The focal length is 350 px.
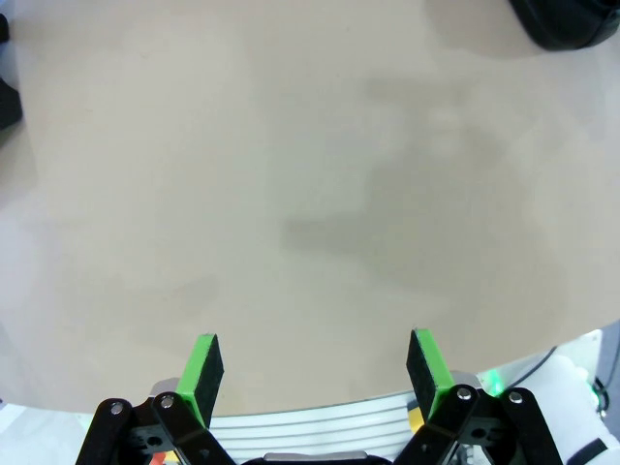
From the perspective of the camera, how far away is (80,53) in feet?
0.862

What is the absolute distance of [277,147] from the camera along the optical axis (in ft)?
0.895

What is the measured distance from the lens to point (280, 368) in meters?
0.335

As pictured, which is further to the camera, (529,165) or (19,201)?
(19,201)

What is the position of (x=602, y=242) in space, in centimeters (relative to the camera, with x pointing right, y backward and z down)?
(28.6, -25.9, 0.3)

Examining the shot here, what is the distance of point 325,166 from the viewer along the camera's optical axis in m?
0.273

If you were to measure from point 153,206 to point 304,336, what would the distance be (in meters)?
0.186

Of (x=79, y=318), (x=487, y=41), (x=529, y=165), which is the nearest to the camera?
(x=487, y=41)

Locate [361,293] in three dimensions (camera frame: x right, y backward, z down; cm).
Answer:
(4.5, -30.1, 4.7)

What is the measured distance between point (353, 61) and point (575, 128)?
0.672 feet

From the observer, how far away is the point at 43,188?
0.310 meters

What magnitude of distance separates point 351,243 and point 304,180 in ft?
0.211

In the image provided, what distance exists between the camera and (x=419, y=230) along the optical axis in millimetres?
279

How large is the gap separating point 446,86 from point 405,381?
275 millimetres

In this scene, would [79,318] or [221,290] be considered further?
[79,318]

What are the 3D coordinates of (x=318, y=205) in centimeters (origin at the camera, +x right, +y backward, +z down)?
(0.6, -28.3, -2.7)

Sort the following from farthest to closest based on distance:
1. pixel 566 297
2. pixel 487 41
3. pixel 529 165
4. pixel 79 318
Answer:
pixel 79 318, pixel 566 297, pixel 529 165, pixel 487 41

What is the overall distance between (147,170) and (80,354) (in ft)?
0.901

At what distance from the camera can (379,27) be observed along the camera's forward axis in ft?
0.773

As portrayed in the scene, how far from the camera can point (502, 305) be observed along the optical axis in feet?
0.950

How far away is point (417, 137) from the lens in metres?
0.258

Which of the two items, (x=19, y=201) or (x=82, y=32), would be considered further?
(x=19, y=201)
